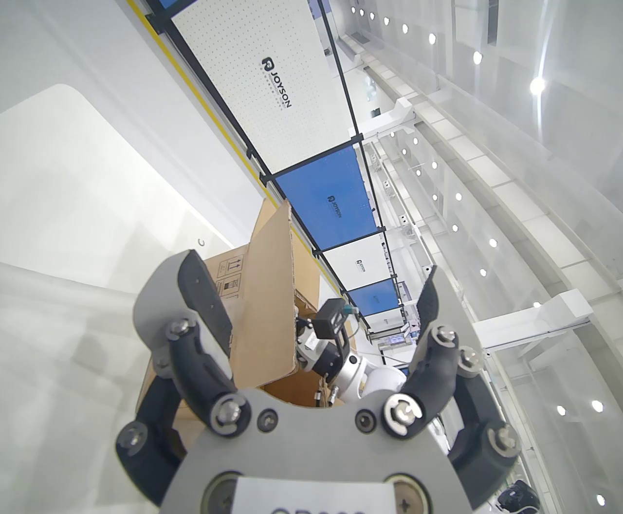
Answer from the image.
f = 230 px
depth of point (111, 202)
About 0.352m
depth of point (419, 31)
About 5.946m
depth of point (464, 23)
About 4.550m
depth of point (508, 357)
About 5.795m
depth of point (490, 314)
About 6.082m
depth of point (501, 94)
About 4.632m
